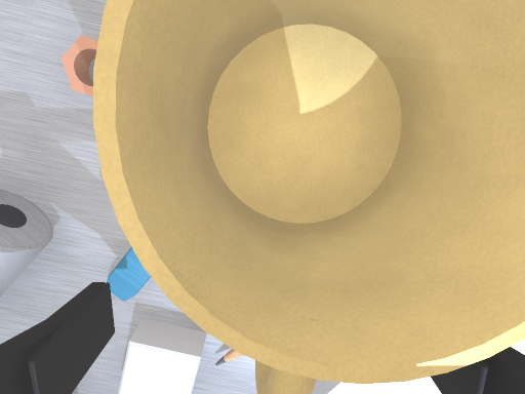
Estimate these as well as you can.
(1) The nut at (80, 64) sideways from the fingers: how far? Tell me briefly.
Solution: From here, 6.7 cm left.
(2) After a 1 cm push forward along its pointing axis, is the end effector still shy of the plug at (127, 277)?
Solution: Yes
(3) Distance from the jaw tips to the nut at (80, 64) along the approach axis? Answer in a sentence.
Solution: I'd say 2.7 cm.
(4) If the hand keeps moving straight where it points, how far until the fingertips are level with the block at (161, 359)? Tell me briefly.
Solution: Still 1.4 cm.
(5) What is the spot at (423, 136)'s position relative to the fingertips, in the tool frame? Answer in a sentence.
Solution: It's 5.7 cm right, 5.9 cm up and 1.3 cm forward.
